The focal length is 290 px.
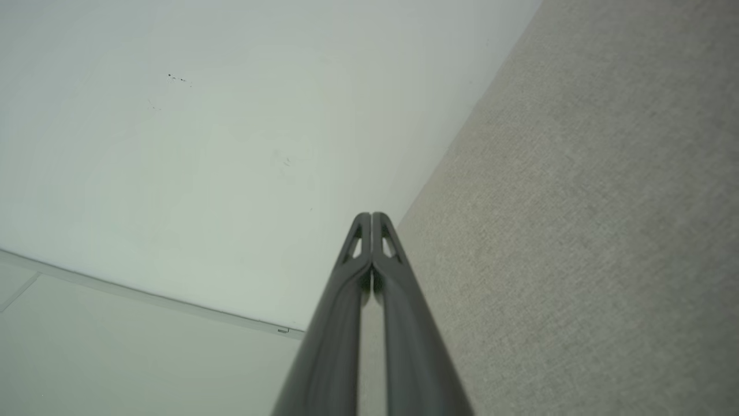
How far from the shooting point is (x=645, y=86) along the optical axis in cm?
16.3

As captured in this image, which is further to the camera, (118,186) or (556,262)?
(118,186)

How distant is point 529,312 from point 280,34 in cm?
56.9

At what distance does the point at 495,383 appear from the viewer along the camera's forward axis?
0.190m

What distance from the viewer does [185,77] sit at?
0.553m

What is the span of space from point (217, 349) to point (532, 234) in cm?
106.8

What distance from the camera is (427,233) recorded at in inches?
14.16

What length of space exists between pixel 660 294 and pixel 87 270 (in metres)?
1.286

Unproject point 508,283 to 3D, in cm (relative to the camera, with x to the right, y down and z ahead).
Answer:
(10.4, 5.8, 20.7)

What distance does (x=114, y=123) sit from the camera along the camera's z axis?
608mm

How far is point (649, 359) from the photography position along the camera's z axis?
0.400 ft

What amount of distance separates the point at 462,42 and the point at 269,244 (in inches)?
26.40

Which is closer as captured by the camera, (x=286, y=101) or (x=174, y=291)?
(x=286, y=101)

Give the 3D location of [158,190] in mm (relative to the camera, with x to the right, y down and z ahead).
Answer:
(-527, -37, 702)

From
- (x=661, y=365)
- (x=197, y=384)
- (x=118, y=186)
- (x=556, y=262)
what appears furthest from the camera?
(x=197, y=384)

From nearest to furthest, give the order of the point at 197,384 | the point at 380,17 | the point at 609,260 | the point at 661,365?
the point at 661,365, the point at 609,260, the point at 380,17, the point at 197,384

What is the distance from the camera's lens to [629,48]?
181 millimetres

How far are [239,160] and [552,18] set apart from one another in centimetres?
62.1

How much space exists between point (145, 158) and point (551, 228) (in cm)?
80.6

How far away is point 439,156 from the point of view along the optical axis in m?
0.633

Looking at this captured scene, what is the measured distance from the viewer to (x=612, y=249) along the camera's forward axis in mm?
151

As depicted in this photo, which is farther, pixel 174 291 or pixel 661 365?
pixel 174 291

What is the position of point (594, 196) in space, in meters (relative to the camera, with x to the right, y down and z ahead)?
(0.140, -0.006, 0.170)
